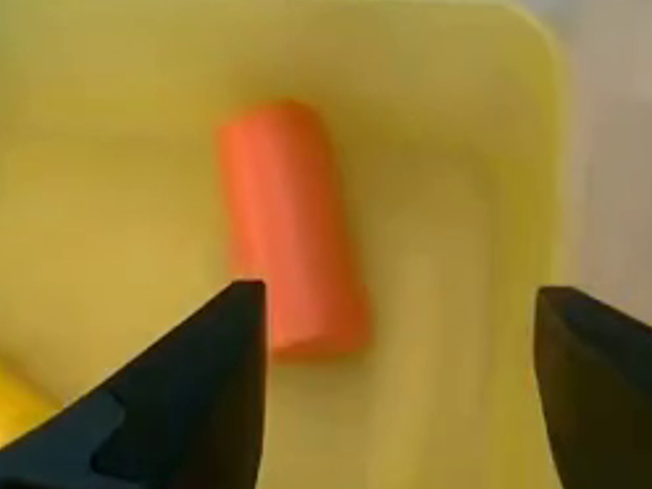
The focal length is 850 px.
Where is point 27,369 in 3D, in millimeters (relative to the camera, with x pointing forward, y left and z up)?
(230, 80, -33)

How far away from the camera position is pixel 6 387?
0.208 metres

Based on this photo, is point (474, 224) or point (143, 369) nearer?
point (143, 369)

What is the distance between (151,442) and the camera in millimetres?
66

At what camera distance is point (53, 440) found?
0.218ft

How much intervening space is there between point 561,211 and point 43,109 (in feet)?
0.488

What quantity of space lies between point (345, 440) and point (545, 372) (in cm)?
12.1

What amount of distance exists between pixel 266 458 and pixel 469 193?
0.087m

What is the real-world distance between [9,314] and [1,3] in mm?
87

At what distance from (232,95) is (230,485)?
0.494ft

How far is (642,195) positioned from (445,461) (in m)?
0.087

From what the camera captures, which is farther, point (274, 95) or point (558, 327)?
point (274, 95)

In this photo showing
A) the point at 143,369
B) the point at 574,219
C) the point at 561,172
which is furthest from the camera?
the point at 574,219

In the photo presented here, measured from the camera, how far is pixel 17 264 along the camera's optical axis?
23.9cm

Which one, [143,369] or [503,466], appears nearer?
[143,369]

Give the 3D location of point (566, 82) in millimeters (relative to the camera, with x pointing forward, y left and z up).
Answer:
(169, -48, 32)

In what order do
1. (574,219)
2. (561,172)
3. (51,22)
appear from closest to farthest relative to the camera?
(561,172) → (51,22) → (574,219)

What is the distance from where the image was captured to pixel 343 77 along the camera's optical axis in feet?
0.671

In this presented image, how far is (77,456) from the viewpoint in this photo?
6.4 centimetres

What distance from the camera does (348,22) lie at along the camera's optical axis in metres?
0.185

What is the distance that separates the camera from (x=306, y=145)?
21.0 cm

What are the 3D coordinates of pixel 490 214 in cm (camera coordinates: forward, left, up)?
(22.7, -4.3, 0.8)

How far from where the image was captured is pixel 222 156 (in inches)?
8.45
